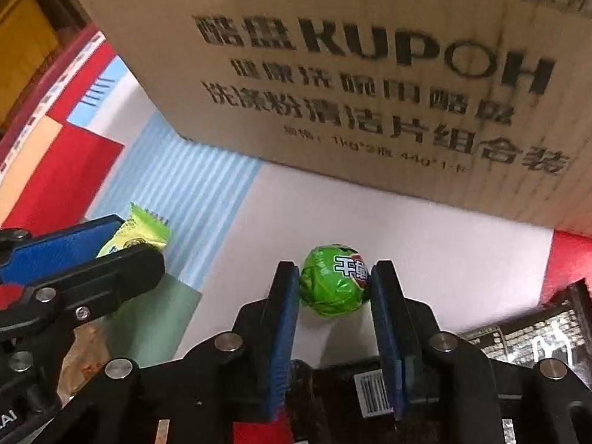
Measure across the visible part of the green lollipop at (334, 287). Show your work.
Real size ≈ 2.3 cm
Endpoints: (334, 244), (334, 315)
Apparent size = 315 - 244 = 71 px
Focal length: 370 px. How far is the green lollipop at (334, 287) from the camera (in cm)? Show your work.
Depth = focal length * real size / apparent size = 370 * 2.3 / 71 = 12.0 cm
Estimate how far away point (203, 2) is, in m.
0.094
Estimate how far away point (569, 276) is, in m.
0.129
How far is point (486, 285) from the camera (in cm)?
13.7
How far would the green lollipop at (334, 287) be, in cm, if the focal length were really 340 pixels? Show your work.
Depth = focal length * real size / apparent size = 340 * 2.3 / 71 = 11.0 cm
